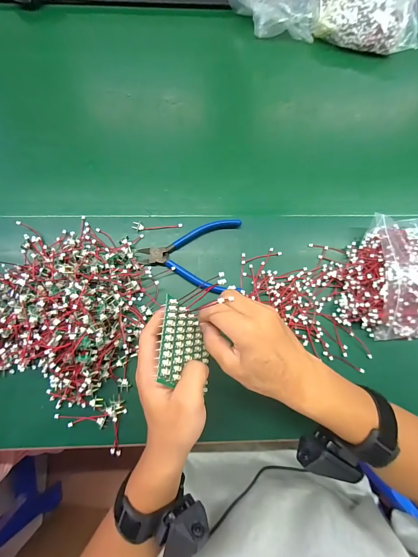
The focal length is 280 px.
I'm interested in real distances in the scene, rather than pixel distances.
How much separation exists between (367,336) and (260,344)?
21.6cm

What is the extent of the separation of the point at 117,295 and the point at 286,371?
0.727ft

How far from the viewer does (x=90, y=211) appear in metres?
0.410

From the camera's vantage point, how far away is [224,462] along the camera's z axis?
45.1 cm

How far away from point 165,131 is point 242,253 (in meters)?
0.236

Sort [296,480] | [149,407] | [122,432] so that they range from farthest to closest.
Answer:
[296,480], [122,432], [149,407]

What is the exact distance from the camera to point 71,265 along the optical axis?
354 mm

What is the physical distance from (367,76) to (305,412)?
567mm

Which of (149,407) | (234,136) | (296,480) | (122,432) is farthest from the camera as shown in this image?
(234,136)

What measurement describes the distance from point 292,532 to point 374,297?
0.273 metres

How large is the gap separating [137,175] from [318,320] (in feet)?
1.113

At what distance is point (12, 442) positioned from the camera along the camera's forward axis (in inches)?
13.53

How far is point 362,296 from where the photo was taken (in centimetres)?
36.9

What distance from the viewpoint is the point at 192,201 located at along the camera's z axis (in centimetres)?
41.6

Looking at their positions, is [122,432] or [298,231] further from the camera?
[298,231]

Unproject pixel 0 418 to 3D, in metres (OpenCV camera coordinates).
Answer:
(-0.256, 0.172, 0.345)

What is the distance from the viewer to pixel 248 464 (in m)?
0.448

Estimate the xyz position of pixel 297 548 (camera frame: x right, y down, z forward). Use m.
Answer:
(0.082, 0.250, 0.260)

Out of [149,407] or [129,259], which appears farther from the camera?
[129,259]

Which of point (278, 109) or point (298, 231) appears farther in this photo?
point (278, 109)

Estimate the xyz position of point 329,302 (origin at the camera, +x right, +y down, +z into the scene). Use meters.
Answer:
(0.162, 0.033, 0.379)

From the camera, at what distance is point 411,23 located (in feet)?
1.443

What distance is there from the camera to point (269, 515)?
12.20 inches
